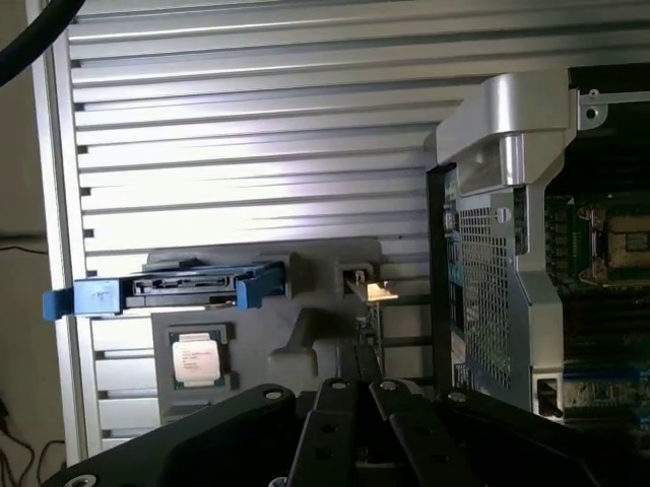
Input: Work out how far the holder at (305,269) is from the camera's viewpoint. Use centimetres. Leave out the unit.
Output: 37.3
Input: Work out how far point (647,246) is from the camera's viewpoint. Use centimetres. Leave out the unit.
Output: 34.3
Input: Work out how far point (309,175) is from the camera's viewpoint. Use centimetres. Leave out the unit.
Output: 37.4
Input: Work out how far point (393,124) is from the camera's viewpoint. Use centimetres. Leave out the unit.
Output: 36.6
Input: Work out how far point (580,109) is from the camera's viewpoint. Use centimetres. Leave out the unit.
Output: 19.5
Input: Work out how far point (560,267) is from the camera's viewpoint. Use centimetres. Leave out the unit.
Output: 34.5
